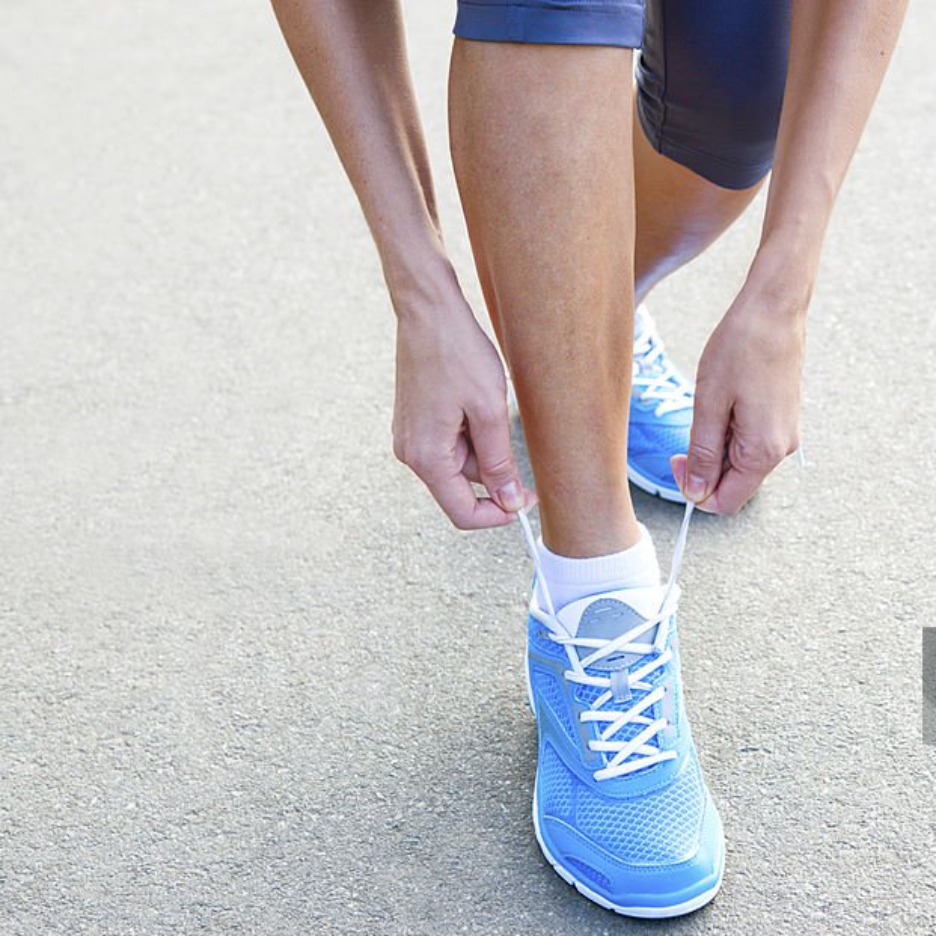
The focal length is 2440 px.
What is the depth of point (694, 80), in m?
1.24
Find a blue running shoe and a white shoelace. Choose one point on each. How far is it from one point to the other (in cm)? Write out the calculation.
Blue running shoe: pixel (620, 752), depth ≈ 116.9 cm
White shoelace: pixel (620, 679), depth ≈ 117.4 cm
Offset across the image ≈ 3.5 cm
Depth offset = 117.4 - 116.9 = 0.5 cm
Total distance = sqrt(offset across the image^2 + depth offset^2) = sqrt(3.5^2 + 0.5^2) = 3.5 cm
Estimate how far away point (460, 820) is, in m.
1.19
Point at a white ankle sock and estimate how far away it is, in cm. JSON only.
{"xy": [597, 572], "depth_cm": 115.6}
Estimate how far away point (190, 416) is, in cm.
148.5
